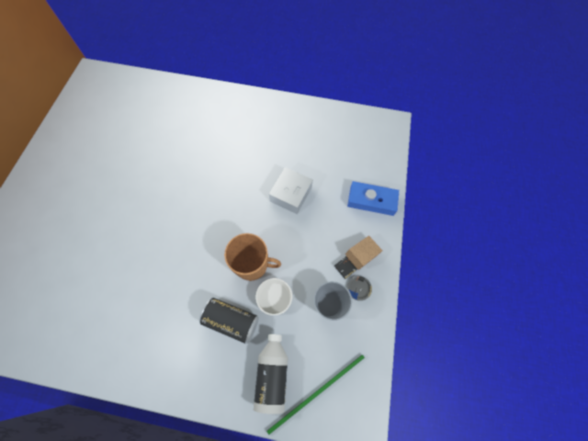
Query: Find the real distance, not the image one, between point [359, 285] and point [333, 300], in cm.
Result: 7.7
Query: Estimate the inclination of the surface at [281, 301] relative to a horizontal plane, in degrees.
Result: 0
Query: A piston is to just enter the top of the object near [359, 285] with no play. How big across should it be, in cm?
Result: 5.1
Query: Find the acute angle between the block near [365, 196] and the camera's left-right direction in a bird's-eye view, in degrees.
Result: 12
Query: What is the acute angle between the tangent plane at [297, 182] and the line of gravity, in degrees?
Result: 89
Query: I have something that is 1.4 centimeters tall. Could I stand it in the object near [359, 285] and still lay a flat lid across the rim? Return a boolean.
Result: false
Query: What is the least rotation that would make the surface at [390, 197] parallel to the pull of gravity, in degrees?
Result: 90
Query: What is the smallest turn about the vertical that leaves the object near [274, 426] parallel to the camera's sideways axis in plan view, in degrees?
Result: 35
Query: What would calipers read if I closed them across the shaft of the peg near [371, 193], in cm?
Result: 2.7
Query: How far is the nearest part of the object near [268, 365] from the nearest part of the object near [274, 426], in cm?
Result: 1.5
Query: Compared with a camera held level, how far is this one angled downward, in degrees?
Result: 68
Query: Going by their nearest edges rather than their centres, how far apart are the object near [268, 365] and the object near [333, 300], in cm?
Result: 9.7
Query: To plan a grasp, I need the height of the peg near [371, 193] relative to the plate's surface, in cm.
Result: 1.2
